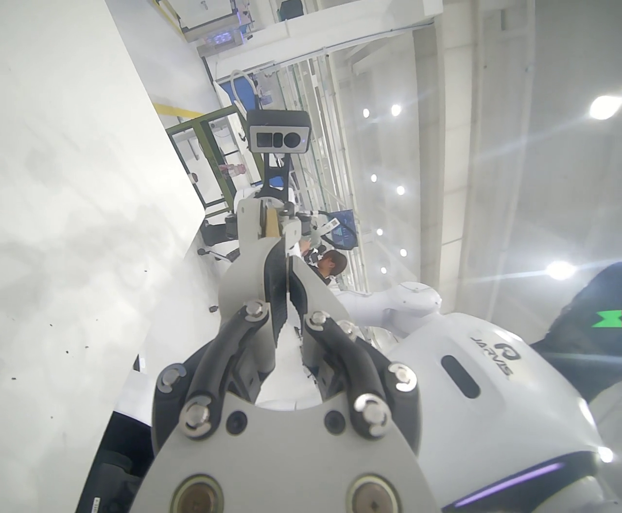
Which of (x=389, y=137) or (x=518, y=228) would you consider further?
(x=389, y=137)

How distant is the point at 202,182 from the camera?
2.314 metres

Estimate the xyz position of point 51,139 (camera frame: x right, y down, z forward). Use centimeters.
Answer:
(-28.1, -13.9, 24.4)

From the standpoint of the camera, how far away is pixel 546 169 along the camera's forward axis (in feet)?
7.583

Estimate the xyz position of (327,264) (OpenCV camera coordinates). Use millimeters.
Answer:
(267, 44, 1890)

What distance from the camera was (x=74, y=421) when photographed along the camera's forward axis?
18.4cm

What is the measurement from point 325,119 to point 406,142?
1.794 meters

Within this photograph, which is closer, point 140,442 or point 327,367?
point 327,367

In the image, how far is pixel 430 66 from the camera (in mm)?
3263

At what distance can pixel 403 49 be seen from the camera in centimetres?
347.0

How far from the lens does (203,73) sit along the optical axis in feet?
15.542

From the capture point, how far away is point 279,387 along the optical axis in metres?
3.025

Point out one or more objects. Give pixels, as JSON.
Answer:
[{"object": "brass lock", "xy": [268, 220]}]

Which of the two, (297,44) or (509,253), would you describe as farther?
(297,44)

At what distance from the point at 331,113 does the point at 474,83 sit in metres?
2.643

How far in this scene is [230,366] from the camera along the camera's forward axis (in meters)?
0.075

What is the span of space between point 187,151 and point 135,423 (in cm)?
236.9

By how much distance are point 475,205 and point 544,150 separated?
1.391 meters
